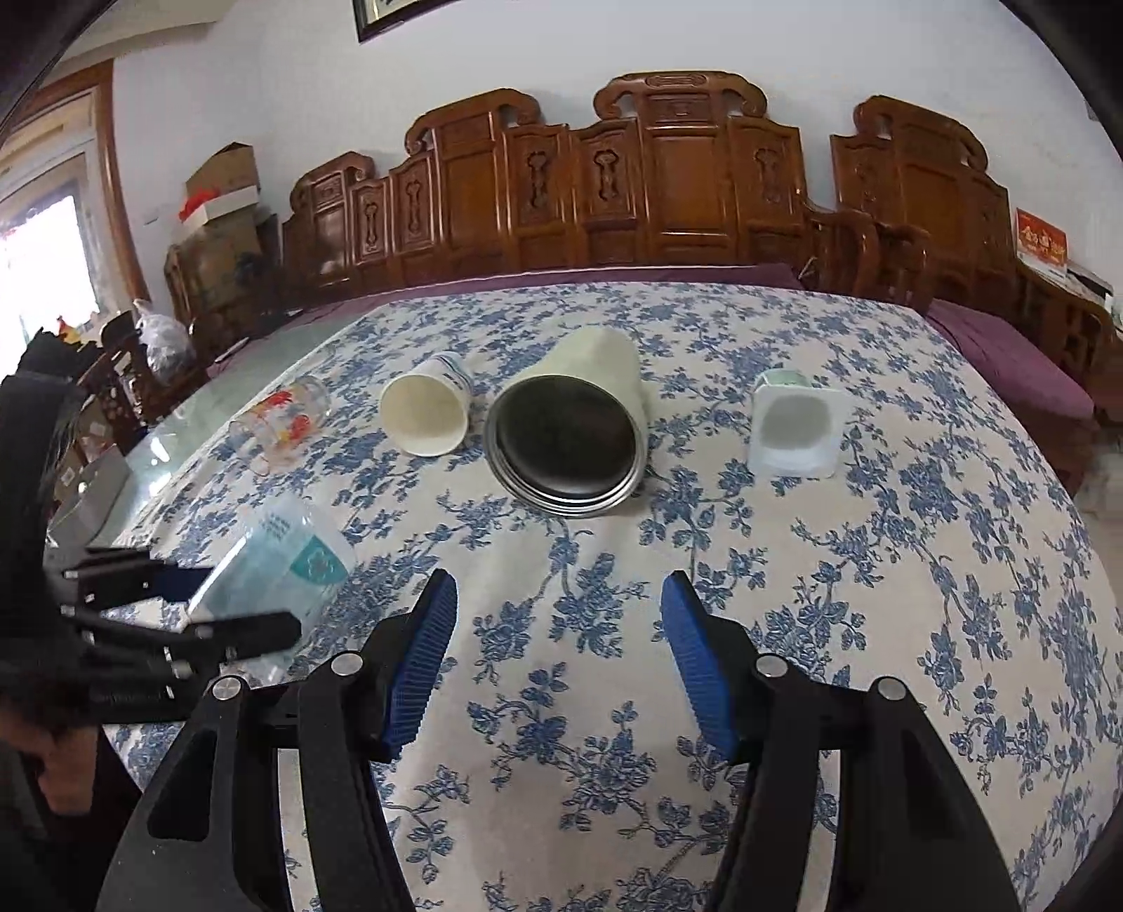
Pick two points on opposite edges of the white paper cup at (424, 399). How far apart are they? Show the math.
Physical size: about 7.2 cm
Edges: (408, 372), (455, 451)
Size in pixels = sqrt((455 - 408)^2 + (451 - 372)^2) = 92 px
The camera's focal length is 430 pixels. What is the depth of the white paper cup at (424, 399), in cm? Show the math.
Distance = focal length * physical size / size in pixels = 430 * 7.2 / 92 = 33.7 cm
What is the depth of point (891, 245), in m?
0.558
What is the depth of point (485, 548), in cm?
25.2
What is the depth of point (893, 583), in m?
0.182
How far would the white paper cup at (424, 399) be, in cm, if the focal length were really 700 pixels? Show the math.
Distance = focal length * physical size / size in pixels = 700 * 7.2 / 92 = 54.8 cm
